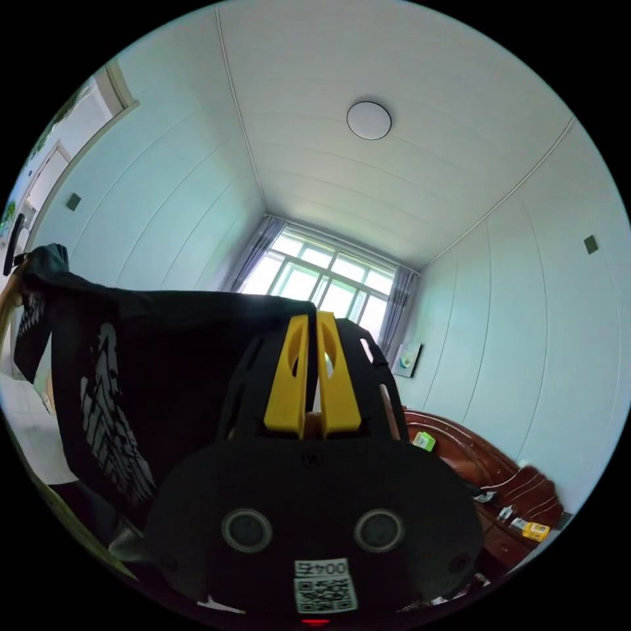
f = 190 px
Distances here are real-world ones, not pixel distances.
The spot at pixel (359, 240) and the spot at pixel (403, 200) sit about 1.20 m from each other.
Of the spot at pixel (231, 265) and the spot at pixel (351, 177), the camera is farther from the spot at pixel (231, 265).
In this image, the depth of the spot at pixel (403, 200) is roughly 1.97 m.
